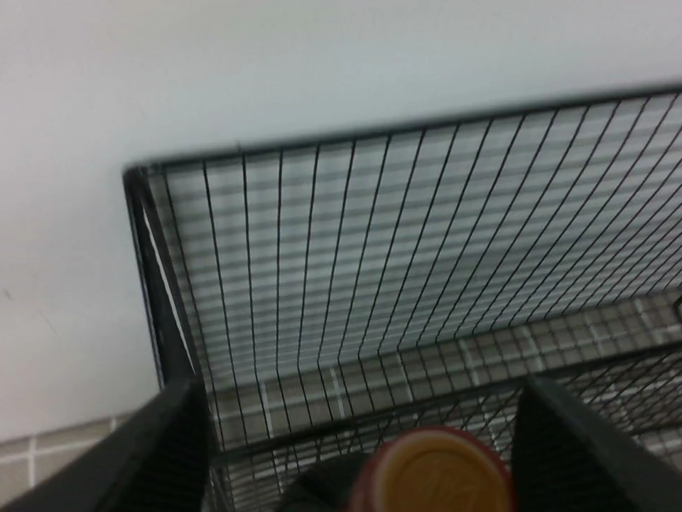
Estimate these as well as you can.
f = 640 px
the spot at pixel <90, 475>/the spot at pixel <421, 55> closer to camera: the spot at pixel <90, 475>
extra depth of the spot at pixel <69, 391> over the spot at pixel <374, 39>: 16.8 centimeters
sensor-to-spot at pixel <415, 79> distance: 23.0 centimeters
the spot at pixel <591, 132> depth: 29.3 centimeters
